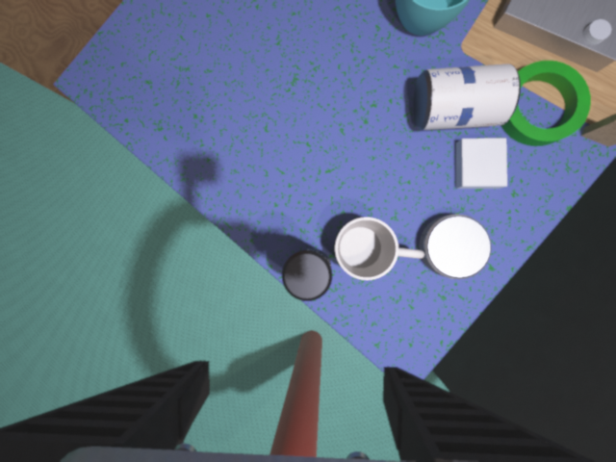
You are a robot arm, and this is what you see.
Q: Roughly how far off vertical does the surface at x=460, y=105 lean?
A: 55°.
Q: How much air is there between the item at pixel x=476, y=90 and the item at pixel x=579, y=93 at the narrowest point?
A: 0.5 cm.
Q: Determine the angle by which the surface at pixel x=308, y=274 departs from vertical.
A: 90°.
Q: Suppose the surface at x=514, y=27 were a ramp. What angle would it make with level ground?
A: 90°.
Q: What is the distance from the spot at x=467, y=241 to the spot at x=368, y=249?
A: 12.8 cm.
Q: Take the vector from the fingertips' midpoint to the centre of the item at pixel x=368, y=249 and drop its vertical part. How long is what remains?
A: 7.3 cm.
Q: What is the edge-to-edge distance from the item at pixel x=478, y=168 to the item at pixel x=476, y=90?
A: 1.4 cm.
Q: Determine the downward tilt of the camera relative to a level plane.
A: 86°.
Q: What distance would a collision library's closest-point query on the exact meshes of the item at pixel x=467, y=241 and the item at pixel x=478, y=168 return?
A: 3.9 cm.
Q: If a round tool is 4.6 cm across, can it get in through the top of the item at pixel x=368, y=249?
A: Yes.
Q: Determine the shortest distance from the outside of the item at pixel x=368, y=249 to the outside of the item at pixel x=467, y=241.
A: 0.8 cm.
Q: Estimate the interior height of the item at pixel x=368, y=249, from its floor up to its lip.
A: 7.3 cm.
